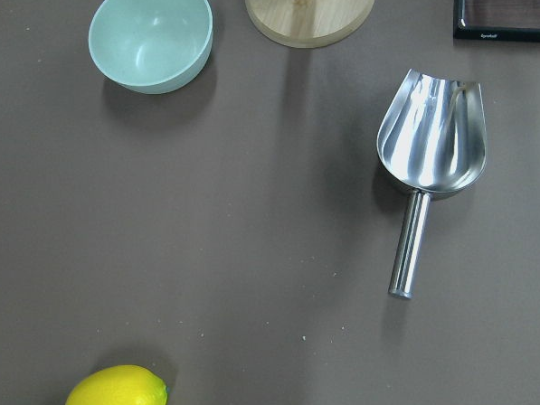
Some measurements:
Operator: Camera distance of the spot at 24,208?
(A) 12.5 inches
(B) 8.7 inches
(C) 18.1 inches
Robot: (C) 18.1 inches
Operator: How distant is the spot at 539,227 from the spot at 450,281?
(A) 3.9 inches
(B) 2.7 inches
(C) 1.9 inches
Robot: (A) 3.9 inches
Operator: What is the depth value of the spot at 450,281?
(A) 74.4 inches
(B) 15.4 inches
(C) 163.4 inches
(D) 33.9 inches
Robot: (B) 15.4 inches
